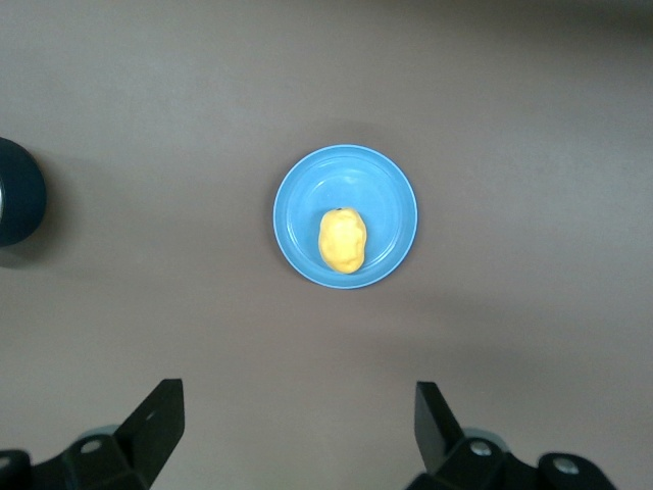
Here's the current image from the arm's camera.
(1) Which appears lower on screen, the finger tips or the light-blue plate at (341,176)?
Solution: In the frame, the finger tips appear lower than the light-blue plate at (341,176).
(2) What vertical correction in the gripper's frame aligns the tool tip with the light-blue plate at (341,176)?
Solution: Go 11.2 cm up.
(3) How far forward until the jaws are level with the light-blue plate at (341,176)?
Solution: About 40.6 cm, forward only.
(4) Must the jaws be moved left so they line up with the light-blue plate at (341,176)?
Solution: No.
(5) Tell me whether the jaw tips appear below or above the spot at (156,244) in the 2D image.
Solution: The jaw tips appear below the spot at (156,244) in the 2D image.
